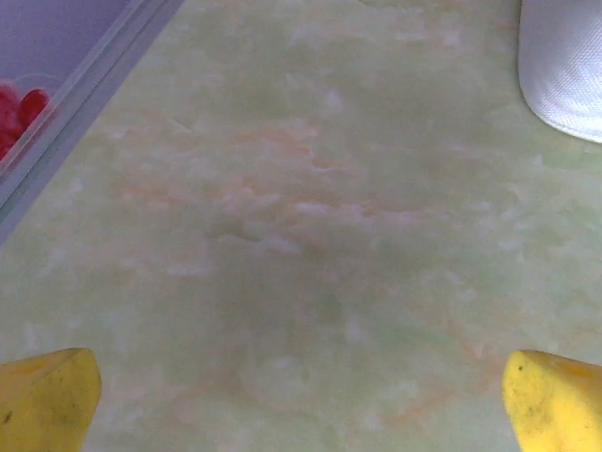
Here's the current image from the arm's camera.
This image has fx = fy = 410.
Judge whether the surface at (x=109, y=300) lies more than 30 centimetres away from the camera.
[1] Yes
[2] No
2
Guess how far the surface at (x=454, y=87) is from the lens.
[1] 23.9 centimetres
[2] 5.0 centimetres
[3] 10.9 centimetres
1
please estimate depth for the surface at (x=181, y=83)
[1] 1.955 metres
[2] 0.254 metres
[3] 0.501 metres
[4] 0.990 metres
2
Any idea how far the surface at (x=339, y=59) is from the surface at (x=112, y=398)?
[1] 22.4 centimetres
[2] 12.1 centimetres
1
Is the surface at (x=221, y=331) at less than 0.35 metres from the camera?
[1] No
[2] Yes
2
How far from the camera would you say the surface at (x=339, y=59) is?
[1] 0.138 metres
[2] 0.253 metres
2
